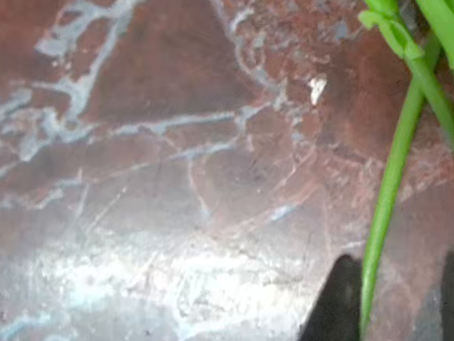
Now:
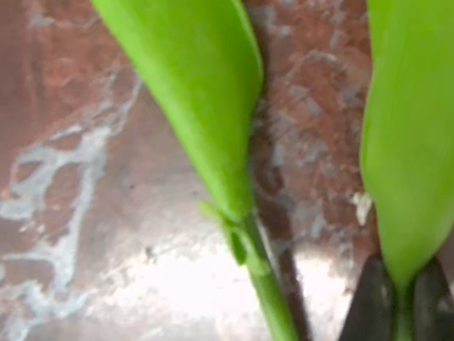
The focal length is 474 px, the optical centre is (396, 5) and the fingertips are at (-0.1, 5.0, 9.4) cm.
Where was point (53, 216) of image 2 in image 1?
[80, 58]
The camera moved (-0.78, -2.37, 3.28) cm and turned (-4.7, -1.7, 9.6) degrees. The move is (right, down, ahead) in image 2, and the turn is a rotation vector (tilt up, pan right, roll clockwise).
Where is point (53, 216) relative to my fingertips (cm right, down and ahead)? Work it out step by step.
Match in image 1: (80, 58)
Lens distortion: small
With the camera's turn undone = (80, 58) rotated by (4.7, 1.7, -9.6) degrees = (112, 68)
Parallax in y = 68 − 216 = -148 px
Pixels from centre = 68 − 5 = 63 px
Depth = (focal length × move down − pixels from centre × move ahead) / parallax = (474 × (-2.37) − 63 × 3.28) / (-148) = (-1123.38 − 206.64) / (-148) = -1330.02 / (-148) = 9.0 cm
Right of the camera ≈ -6.5 cm
Down from the camera ≈ 3.8 cm
From the fingertips = (right, down, depth) − fingertips = (-6.5, 3.8, 9.0) − (-0.1, 5.0, 9.4) = (-6.4, -1.2, -0.4) cm
Would the fingertips close on that exact spot? no
